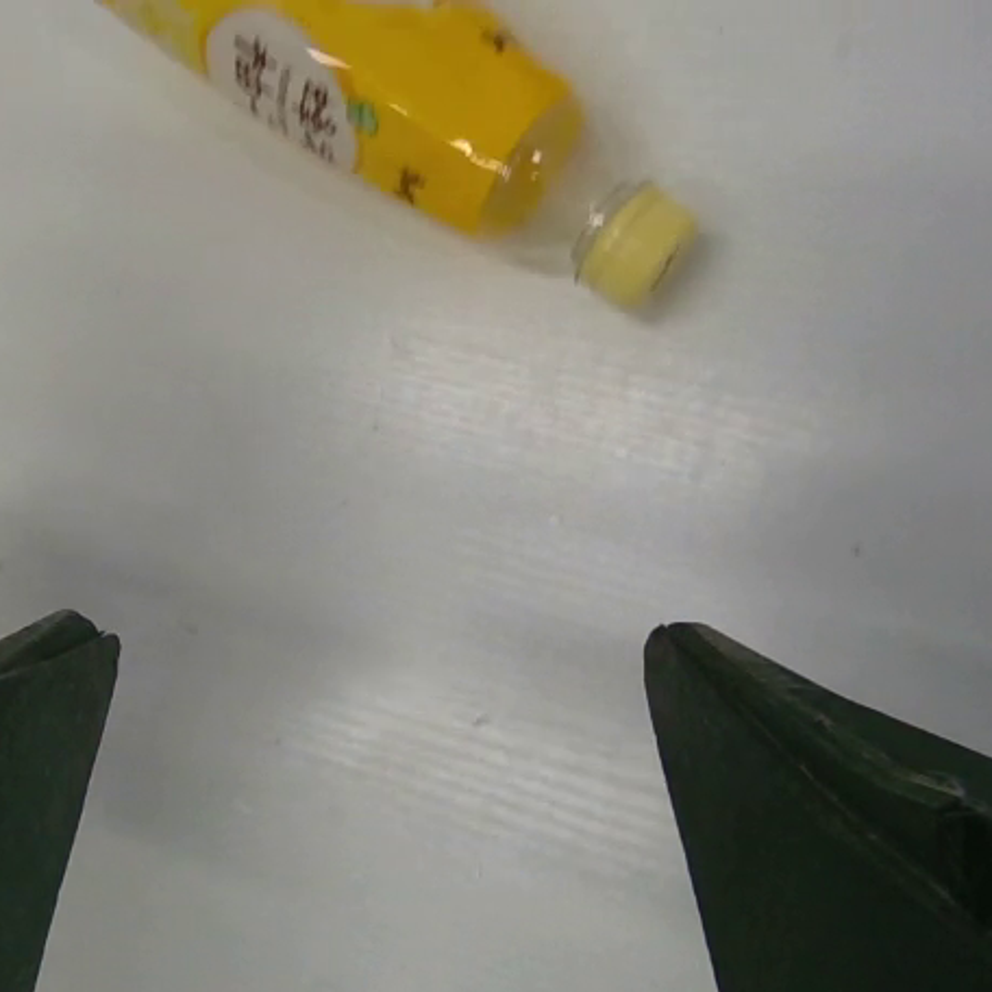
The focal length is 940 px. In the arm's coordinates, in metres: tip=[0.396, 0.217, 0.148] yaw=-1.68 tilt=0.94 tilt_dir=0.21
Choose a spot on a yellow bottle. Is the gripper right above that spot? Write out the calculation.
Yellow bottle: at (401, 85)
Where the gripper would land: (565, 580)
Error right in the image ≈ -0.031 m
Error up in the image ≈ 0.127 m
Image right, in the arm's axes = (cos(yaw), sin(yaw)) = (cos(-1.68), sin(-1.68)) = (-0.109, -0.994)
Image up, in the arm's axes = (-sin(yaw), cos(yaw)) = (0.994, -0.109)
Move = error right × image right + error up × image up = -0.031 × (-0.109, -0.994) + 0.127 × (0.994, -0.109) = (0.130, 0.017) m
Target = tip + move = (0.396, 0.217) + (0.130, 0.017) = (0.526, 0.234) m
Distance to move = √(0.130² + 0.017²) = 0.131 m
Lined up (within 0.02 m)? 0.131 ≥ 0.02, so no
